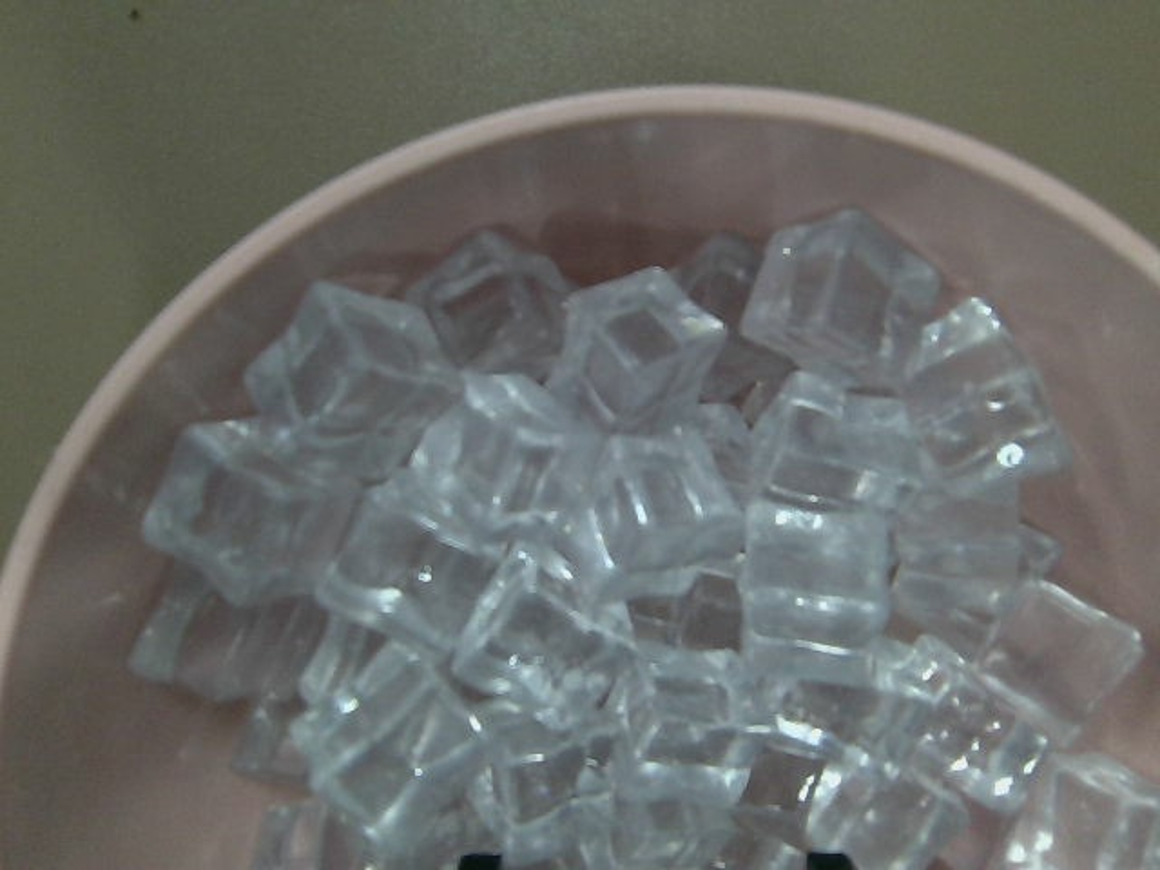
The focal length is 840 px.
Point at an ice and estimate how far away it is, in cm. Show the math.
Location: (843, 299)
Opposite edges: (766, 256), (920, 333)
Span in pixels = √((920 − 766)² + (333 − 256)²) = 172 px
Real span ≈ 3.1 cm
Distance from the camera = focal length × real span ÷ span in pixels = 840 × 3.1 ÷ 172 = 15.1 cm
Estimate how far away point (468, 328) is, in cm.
14.2
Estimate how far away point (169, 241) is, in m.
0.20
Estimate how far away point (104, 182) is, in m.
0.20
